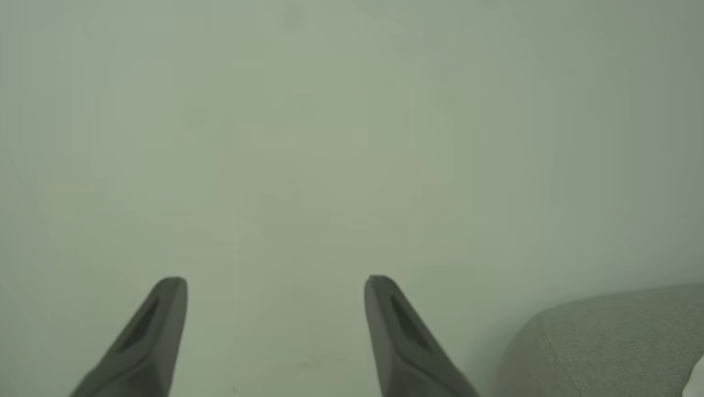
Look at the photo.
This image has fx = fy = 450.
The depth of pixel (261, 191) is 22.1 inches.
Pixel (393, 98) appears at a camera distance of 20.7 inches.
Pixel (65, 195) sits 22.5 inches from the camera.
